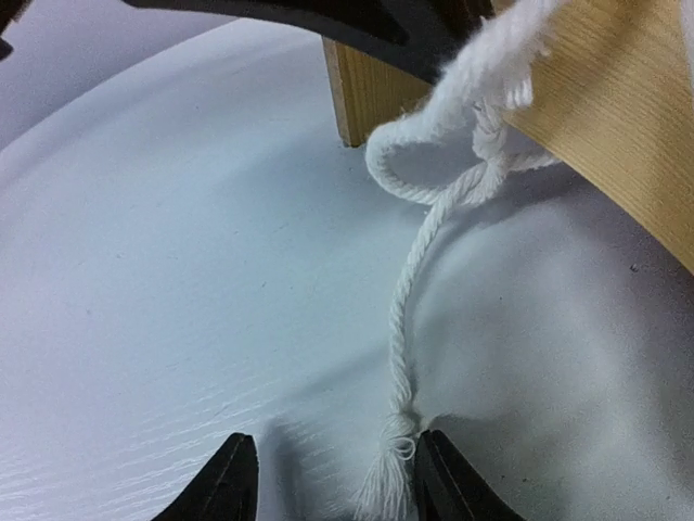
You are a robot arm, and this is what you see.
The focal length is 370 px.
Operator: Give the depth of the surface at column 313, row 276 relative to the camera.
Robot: ~13.1 centimetres
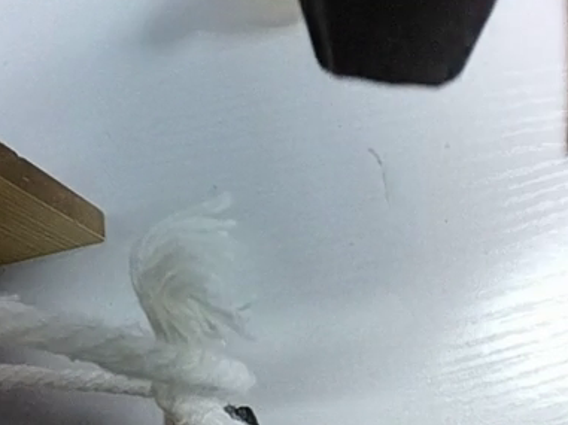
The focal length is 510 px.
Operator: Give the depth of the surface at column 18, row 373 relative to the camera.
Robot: ~13.4 centimetres
